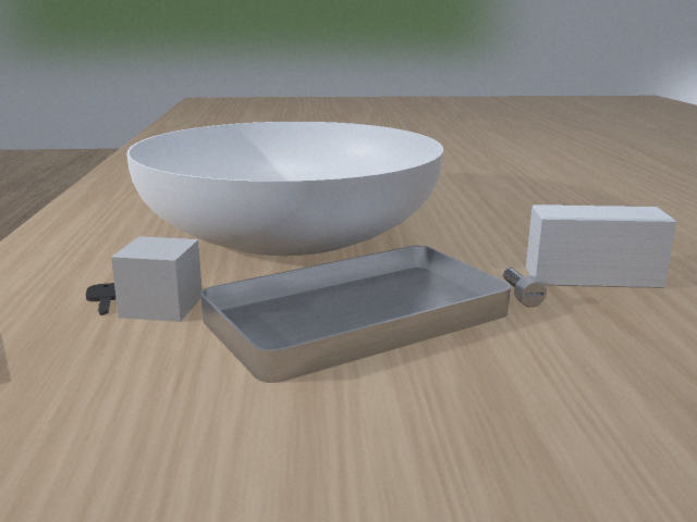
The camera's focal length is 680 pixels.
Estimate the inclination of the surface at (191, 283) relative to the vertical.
0 degrees
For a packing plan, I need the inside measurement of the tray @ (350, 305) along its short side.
9.7 centimetres
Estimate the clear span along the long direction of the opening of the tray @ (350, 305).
17.3 centimetres
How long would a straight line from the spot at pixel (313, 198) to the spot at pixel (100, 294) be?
15.7 centimetres
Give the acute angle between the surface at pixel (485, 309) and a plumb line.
0 degrees
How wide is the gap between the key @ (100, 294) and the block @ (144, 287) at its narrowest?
0.9 centimetres
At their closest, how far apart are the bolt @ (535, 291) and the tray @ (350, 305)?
0.9 centimetres
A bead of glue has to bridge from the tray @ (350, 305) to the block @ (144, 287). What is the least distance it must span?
1.3 centimetres
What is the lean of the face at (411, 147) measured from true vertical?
7 degrees
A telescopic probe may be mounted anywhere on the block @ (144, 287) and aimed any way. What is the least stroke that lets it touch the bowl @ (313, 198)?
3.0 centimetres
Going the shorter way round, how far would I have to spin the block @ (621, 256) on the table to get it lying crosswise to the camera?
3 degrees
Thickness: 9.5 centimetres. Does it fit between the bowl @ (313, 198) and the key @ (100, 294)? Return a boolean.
false
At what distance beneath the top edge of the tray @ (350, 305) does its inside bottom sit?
1.7 centimetres
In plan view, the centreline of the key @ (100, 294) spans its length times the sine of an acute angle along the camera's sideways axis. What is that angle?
15 degrees
